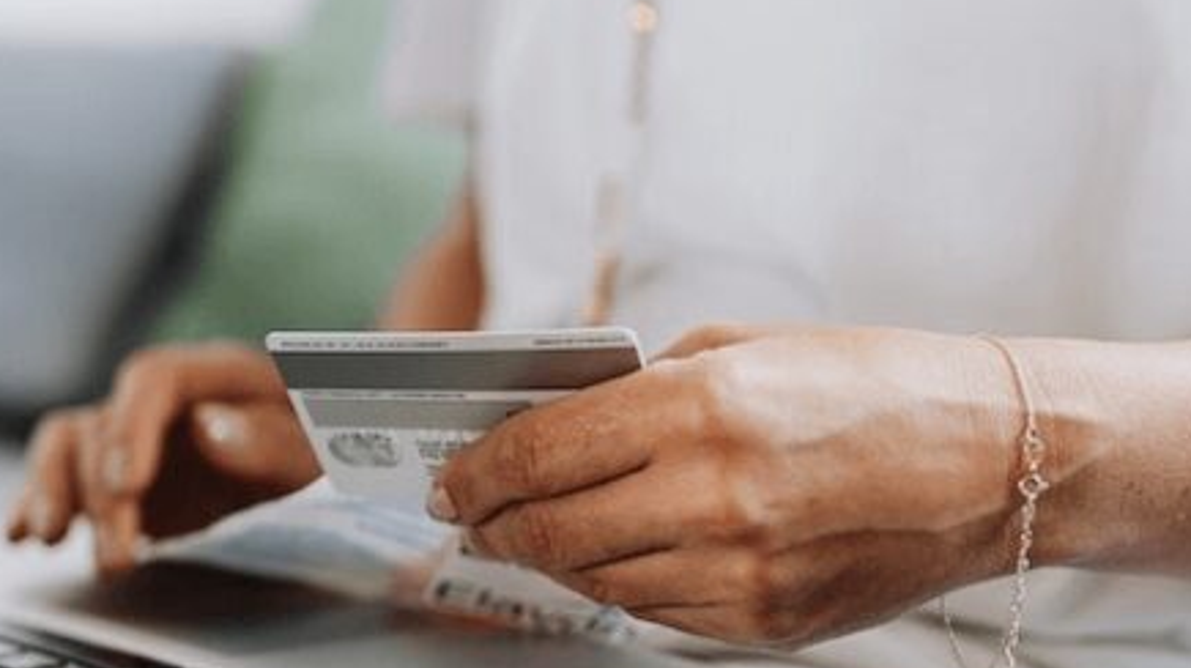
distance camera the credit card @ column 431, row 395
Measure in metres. Somewhere near 0.769 m.
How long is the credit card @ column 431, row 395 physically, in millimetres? 80 mm.
